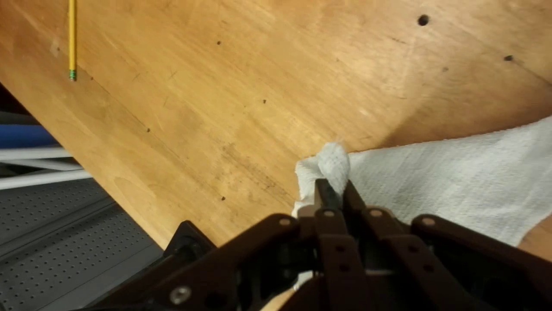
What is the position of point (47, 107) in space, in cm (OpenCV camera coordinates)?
(-40.3, -8.7, 55.6)

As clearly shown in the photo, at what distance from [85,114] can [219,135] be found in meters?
0.266

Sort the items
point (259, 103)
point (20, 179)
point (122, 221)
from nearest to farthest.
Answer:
1. point (259, 103)
2. point (20, 179)
3. point (122, 221)

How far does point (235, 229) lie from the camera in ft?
1.411

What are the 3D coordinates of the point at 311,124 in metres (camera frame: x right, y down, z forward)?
(0.038, -0.037, 0.352)

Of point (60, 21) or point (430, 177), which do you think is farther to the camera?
point (60, 21)

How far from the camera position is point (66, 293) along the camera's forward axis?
36.92 inches

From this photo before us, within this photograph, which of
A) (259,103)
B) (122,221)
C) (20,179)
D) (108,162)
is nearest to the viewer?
(259,103)

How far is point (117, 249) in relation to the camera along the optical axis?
1128mm

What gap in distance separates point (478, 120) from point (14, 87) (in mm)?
737

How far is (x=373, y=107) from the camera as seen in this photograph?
1.055ft

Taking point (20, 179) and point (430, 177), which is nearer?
point (430, 177)

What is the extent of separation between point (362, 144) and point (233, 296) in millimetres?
271

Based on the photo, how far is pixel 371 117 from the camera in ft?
1.064

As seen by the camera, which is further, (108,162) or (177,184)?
(108,162)

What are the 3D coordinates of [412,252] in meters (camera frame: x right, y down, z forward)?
(0.041, 0.029, 0.096)

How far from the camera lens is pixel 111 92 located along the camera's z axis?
1.575ft

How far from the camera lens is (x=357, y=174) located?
0.311 m

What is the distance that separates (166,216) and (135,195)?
6.9 centimetres

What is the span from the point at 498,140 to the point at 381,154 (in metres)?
0.092

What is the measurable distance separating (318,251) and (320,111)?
0.858 ft

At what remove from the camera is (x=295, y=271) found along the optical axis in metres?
0.123

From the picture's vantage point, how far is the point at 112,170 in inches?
20.47
